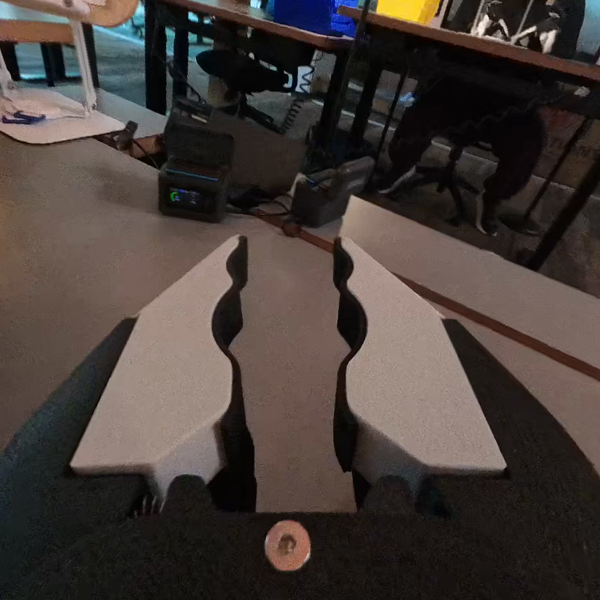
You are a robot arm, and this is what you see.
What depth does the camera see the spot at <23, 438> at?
6.9 centimeters or so.

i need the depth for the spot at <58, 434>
6.9 centimeters.

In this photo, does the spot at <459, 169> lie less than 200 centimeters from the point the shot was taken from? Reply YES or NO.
NO.

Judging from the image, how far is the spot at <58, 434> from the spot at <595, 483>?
It comes to 8.8 centimeters.

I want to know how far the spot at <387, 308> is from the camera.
Around 9.9 centimeters.

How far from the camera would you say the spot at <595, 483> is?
6.4 centimeters or so.

